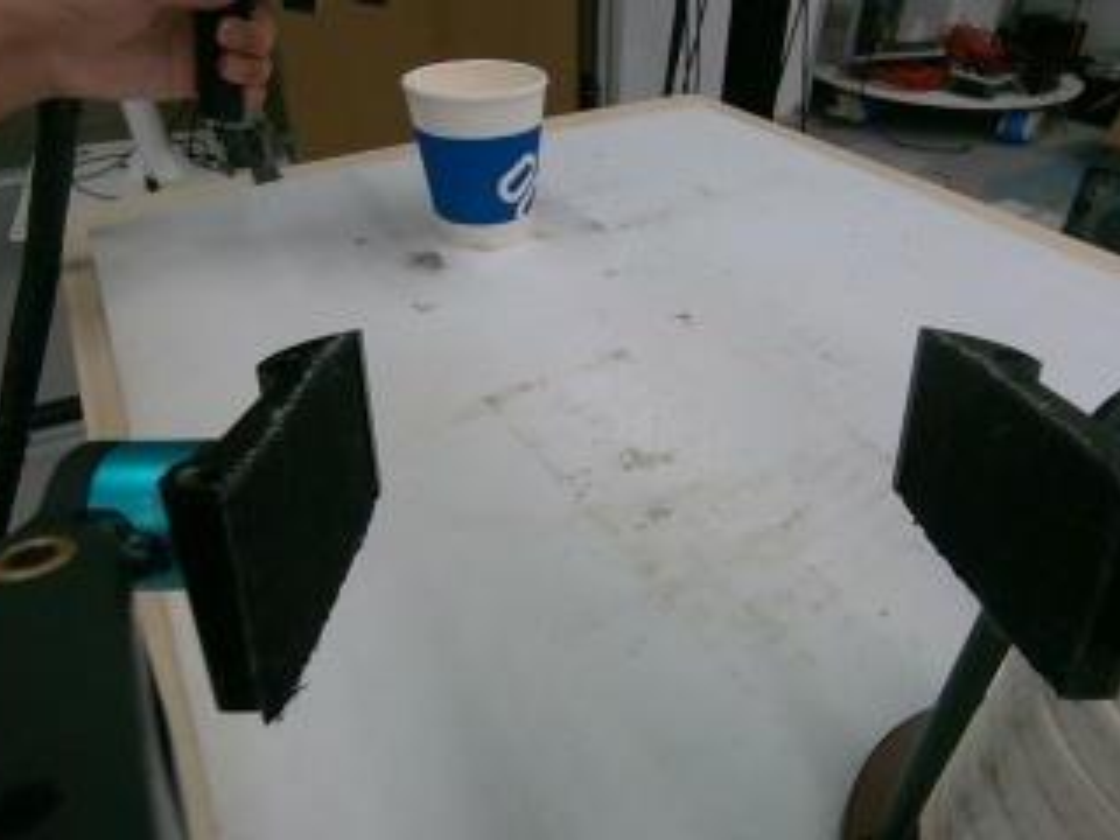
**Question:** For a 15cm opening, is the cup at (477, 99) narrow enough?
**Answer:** Yes.

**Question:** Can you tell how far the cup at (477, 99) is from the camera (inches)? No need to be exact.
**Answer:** 16

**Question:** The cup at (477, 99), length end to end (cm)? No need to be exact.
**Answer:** 11

